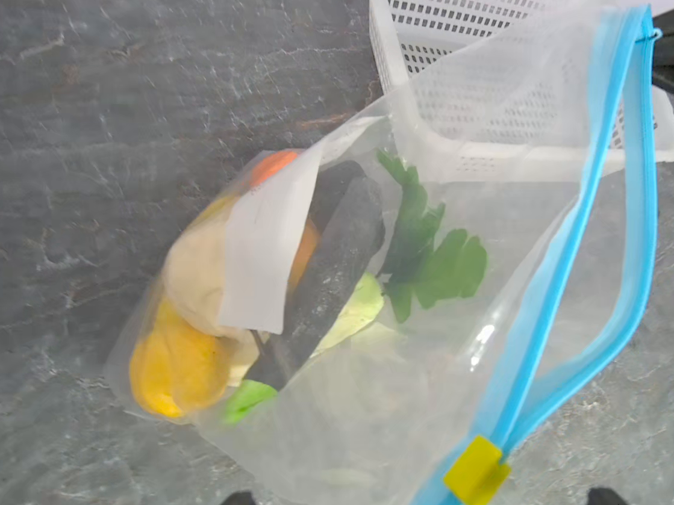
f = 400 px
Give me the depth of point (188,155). Maybe 0.394 m.
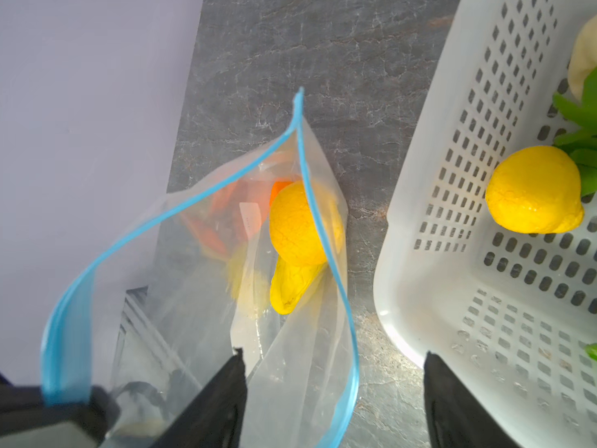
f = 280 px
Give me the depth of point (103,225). Maybe 0.559 m.
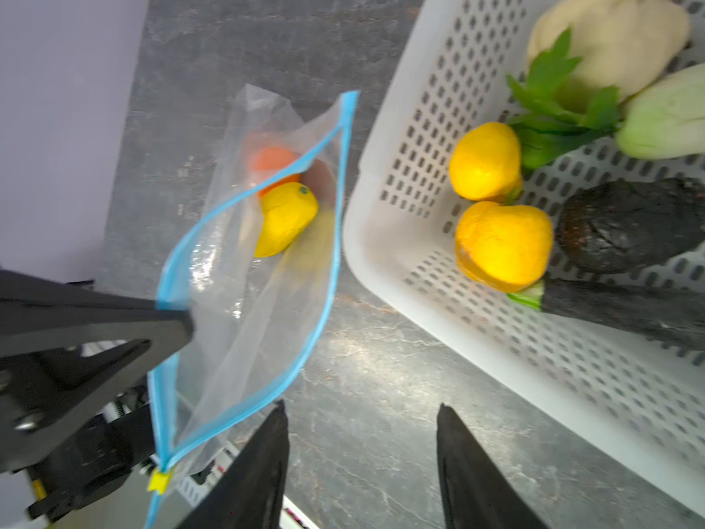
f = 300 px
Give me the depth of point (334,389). Maybe 0.334 m.
